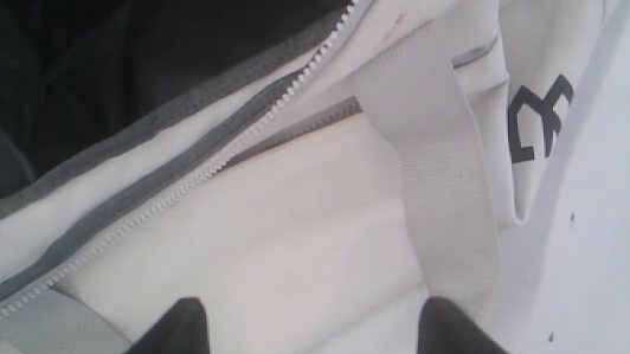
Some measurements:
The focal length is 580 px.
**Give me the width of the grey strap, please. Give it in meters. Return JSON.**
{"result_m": 0.04}

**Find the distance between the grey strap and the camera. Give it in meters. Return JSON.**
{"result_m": 0.25}

